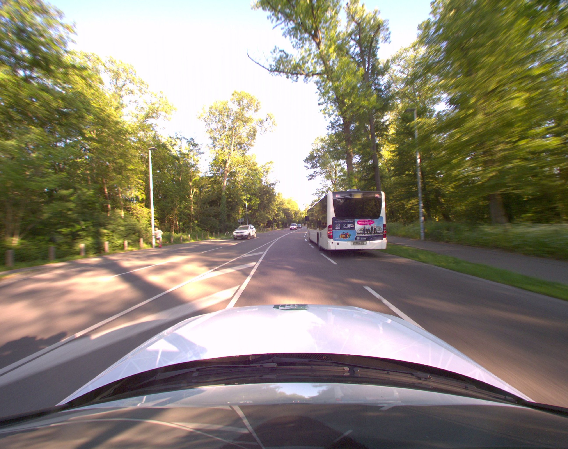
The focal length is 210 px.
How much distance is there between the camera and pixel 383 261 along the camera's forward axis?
8321 mm

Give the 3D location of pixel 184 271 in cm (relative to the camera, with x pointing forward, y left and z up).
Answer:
(750, 366, -167)

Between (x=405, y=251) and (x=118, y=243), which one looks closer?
(x=405, y=251)

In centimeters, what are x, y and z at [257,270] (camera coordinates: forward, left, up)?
(730, 104, -160)

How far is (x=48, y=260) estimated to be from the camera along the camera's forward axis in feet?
40.7

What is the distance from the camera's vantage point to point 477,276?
222 inches

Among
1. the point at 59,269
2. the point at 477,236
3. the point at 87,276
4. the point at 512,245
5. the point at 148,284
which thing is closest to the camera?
the point at 148,284

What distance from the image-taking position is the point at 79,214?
13807mm

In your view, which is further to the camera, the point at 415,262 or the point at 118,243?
the point at 118,243

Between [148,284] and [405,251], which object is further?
[405,251]

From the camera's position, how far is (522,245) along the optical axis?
7.79 meters

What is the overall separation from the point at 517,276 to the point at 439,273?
5.39 feet

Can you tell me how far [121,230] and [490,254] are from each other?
22371 mm

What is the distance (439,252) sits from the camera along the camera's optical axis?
9292mm

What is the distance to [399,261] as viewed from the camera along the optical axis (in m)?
8.32

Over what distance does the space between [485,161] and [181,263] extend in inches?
575

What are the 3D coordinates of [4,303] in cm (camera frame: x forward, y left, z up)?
(465, 622, -173)

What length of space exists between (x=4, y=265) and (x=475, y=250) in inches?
845

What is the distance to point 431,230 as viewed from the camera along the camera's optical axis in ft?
45.6

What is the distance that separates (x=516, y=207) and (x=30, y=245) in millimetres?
29091

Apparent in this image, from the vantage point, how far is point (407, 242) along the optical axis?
542 inches

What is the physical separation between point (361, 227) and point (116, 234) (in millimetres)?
17994

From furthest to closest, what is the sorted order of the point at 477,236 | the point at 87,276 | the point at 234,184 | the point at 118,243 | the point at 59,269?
1. the point at 234,184
2. the point at 118,243
3. the point at 477,236
4. the point at 59,269
5. the point at 87,276
